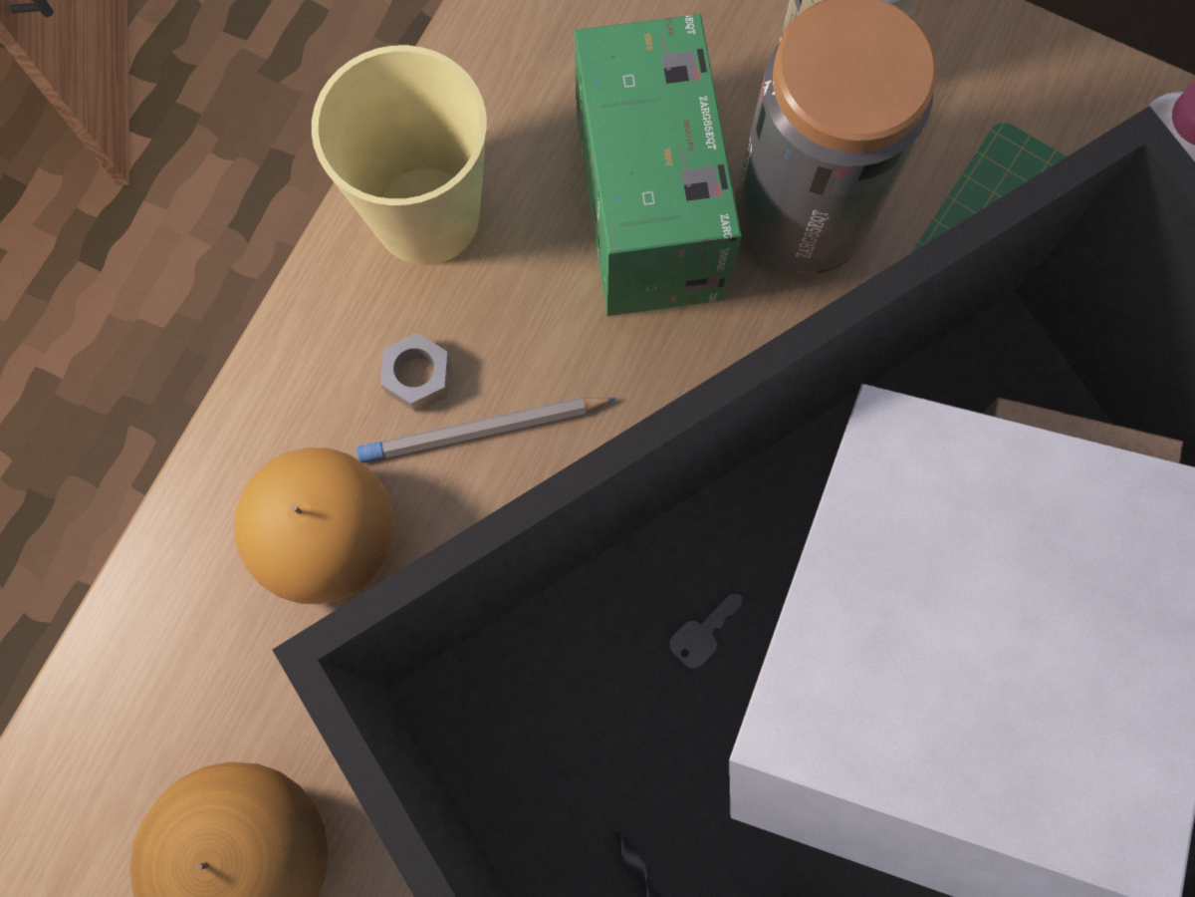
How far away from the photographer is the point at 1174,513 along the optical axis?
0.488 m

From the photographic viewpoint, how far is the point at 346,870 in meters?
0.623

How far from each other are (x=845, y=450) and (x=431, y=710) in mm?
247

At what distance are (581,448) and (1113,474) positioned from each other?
0.873ft

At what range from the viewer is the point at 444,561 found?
1.593ft

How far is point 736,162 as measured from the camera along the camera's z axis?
27.91 inches

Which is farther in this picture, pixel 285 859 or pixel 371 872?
pixel 371 872

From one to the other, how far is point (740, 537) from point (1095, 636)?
220 millimetres

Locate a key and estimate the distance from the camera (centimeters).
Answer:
(702, 635), 64.2 centimeters

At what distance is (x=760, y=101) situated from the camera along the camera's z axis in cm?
58.6

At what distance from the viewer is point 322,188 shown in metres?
1.584

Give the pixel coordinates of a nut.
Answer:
(405,354)

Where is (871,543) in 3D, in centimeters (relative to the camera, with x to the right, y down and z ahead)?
(10.2, 3.5, 49.3)

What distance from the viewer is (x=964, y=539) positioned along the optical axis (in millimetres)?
490

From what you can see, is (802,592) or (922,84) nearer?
(802,592)

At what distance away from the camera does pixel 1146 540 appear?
1.584 feet

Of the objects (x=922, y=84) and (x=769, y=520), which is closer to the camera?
(x=922, y=84)

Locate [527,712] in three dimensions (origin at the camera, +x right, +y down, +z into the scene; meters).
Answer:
(-0.034, 0.126, 0.637)
